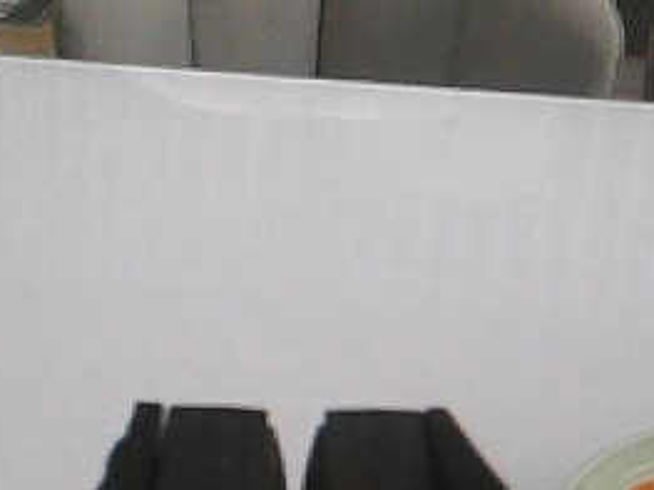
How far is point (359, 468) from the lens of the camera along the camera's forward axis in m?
0.101

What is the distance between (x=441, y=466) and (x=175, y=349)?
429mm

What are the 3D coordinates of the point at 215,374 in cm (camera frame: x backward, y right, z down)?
(-50.4, -4.6, 5.3)

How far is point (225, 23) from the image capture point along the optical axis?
3.595ft

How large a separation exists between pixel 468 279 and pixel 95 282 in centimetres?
18.0

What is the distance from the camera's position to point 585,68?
1044 mm

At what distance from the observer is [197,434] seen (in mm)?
105

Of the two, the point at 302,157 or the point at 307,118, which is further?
the point at 307,118

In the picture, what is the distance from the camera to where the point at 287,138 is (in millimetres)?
777

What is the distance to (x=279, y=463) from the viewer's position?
0.104m

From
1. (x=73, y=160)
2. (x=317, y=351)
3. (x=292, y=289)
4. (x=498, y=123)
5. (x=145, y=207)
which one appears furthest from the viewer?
(x=498, y=123)

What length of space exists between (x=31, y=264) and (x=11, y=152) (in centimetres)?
15.0

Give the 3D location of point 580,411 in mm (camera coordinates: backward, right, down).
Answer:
(-496, 102, 67)

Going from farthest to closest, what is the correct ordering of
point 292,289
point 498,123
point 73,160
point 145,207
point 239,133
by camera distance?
point 498,123 > point 239,133 > point 73,160 > point 145,207 > point 292,289

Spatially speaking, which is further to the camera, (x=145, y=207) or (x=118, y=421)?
(x=145, y=207)

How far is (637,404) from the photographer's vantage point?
503 millimetres

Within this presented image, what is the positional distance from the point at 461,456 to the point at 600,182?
2.155 ft

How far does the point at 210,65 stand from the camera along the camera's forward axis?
3.601ft

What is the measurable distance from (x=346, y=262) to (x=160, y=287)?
0.316ft

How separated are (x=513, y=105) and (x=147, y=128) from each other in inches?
10.41

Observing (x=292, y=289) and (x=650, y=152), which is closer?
(x=292, y=289)

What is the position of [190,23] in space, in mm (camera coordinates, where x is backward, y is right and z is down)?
(-1082, -122, -198)

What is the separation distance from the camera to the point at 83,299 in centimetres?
55.5
